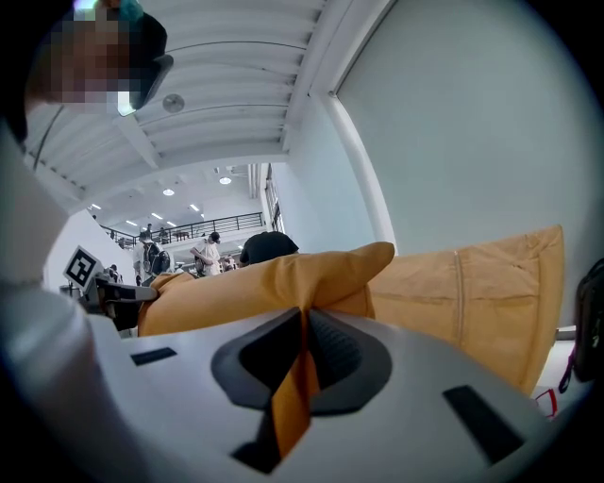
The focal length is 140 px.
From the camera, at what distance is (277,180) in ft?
9.56

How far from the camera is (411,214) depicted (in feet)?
2.37

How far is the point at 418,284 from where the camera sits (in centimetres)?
54.5

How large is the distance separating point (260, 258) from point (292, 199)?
1.36m

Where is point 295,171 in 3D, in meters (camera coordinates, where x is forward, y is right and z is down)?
(1.886, -0.098, -0.934)

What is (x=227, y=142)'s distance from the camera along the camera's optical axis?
5.547ft

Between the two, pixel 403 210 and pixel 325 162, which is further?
pixel 325 162

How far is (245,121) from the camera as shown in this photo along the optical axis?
1.43 m

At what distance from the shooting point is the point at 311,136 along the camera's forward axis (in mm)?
1290

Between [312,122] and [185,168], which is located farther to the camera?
[185,168]

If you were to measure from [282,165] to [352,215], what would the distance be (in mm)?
1960

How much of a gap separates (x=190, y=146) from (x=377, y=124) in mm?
2265

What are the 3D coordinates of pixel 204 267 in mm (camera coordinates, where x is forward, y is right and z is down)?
(2165, -1714, 518)

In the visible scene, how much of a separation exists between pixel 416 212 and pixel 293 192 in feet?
5.63

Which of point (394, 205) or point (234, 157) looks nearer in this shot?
point (394, 205)

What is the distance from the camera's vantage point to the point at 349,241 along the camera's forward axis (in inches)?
42.61

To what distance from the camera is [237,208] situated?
14.001 ft
